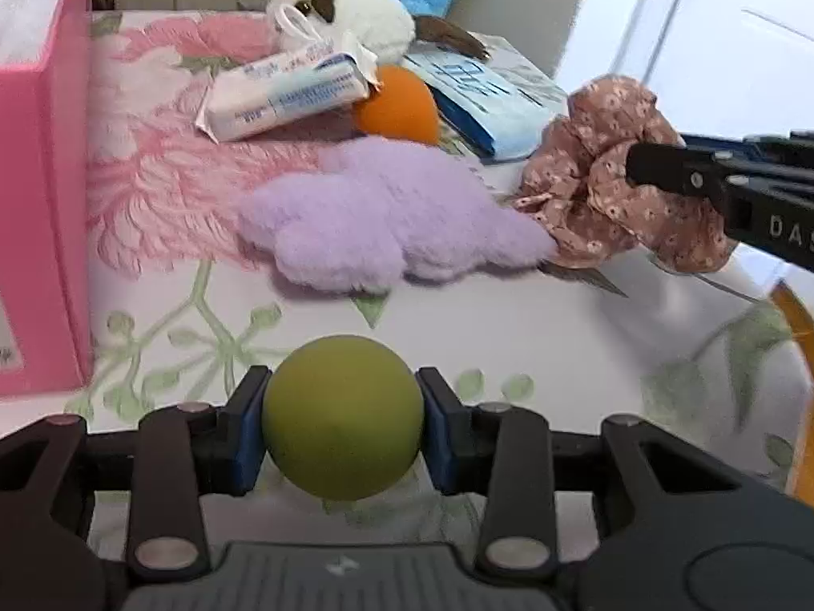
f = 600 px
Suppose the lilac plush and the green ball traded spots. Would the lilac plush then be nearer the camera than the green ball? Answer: yes
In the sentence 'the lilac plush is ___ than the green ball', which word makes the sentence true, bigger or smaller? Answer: bigger
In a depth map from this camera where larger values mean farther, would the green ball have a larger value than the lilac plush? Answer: no
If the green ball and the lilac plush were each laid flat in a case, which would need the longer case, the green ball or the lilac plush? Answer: the lilac plush
